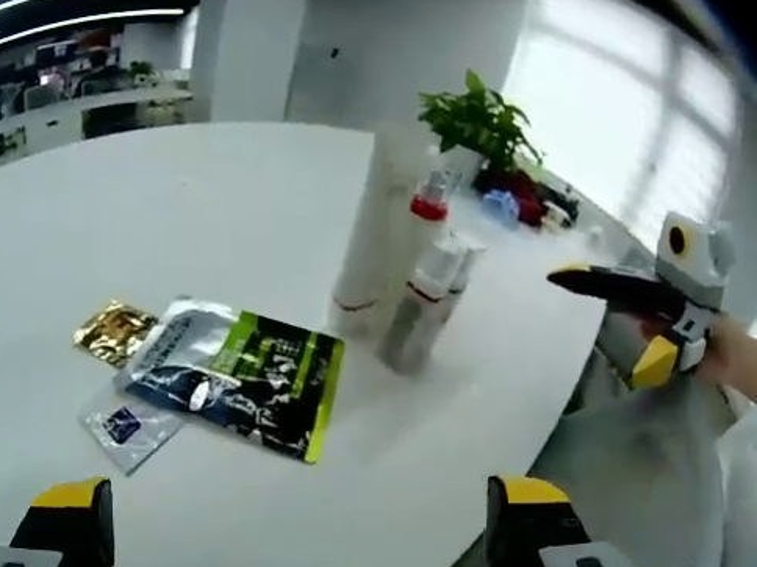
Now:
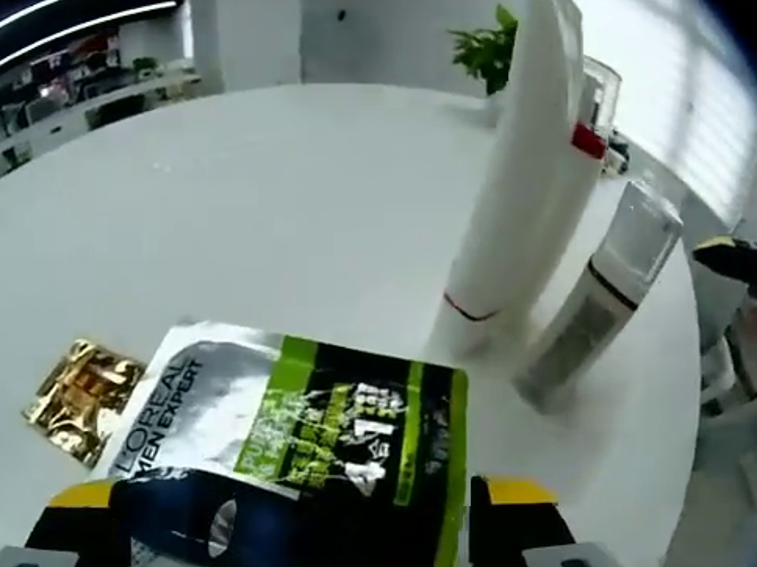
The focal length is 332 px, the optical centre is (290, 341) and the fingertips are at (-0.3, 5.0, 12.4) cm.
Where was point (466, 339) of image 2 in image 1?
[348, 322]
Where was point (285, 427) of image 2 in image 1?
[237, 354]
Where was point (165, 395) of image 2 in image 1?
[171, 333]
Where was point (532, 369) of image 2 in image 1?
[383, 342]
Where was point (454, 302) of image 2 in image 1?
[336, 298]
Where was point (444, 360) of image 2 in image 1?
[333, 333]
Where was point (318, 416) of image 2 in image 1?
[254, 351]
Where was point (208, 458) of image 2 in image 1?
[194, 362]
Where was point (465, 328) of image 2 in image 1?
[345, 315]
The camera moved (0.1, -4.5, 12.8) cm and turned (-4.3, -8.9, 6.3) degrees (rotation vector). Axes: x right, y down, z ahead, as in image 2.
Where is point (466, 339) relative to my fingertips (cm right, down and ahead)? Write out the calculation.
Match in image 1: (348, 322)
Lens distortion: too large to triangulate
Depth ≈ 14.8 cm
Right of the camera ≈ 8.7 cm
Down from the camera ≈ -0.1 cm
From the fingertips = (right, down, depth) − fingertips = (8.7, -0.1, 14.8) − (-0.3, 5.0, 12.4) = (9.0, -5.1, 2.4) cm
Between the fingers? no
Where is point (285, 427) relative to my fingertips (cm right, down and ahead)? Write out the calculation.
Match in image 1: (237, 354)
Lens distortion: small
Corrected for the turn = (237, 354) rotated by (4.3, 8.9, -6.3) degrees = (289, 332)
Parallax in y = 332 − 427 = -95 px
Pixels from centre = 332 − 341 = -9 px
Depth = (focal length × move down − pixels from centre × move ahead) / parallax = (332 × (-4.5) − (-9) × 12.8) / (-95) = (-1494 − (-115.2)) / (-95) = -1378.8 / (-95) = 14.5 cm
Right of the camera = (x − centre x) × depth / focal length = (285 − 290) × 14.5 / 332 = -0.2 cm
Down from the camera = (y − centre y) × depth / focal length = (427 − 341) × 14.5 / 332 = 3.8 cm
From the fingertips = (right, down, depth) − fingertips = (-0.2, 3.8, 14.5) − (-0.3, 5.0, 12.4) = (0.1, -1.2, 2.1) cm
Between the fingers? no
